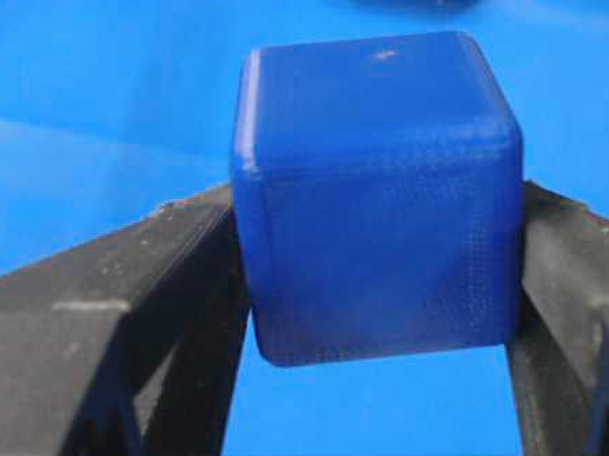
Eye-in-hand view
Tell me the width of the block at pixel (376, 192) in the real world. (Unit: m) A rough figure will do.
0.04 m
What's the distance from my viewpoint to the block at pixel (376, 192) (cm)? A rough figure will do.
11 cm
